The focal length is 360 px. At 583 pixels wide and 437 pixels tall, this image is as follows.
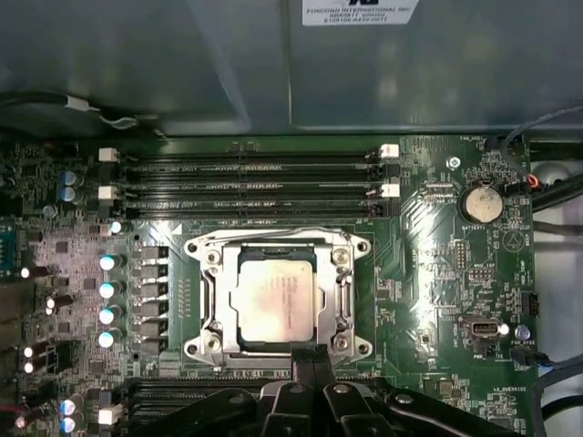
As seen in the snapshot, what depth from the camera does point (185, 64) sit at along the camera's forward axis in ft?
0.42

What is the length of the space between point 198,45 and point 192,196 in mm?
99

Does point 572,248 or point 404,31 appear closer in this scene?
point 404,31

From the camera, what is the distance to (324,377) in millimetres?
127

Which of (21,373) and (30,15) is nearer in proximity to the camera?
(30,15)

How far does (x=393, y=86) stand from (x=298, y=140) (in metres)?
0.07

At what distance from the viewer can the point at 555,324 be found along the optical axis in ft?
0.69

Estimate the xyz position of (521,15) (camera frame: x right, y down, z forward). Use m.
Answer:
(0.063, -0.056, 0.097)

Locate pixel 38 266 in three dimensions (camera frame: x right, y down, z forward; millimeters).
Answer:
(-139, 24, 198)

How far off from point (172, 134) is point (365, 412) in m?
0.17

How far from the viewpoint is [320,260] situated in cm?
19.3

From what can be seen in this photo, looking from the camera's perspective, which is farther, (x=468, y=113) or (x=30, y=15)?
(x=468, y=113)

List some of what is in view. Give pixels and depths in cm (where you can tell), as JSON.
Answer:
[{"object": "cpu cover", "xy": [339, 291], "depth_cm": 19.3}, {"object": "thin wire lever", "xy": [274, 233]}]

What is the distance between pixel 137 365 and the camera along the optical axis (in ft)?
0.65

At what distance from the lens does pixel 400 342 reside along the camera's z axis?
198 millimetres

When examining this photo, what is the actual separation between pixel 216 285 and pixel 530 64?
168 millimetres

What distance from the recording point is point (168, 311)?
0.655ft

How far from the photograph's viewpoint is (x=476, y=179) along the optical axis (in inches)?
7.93
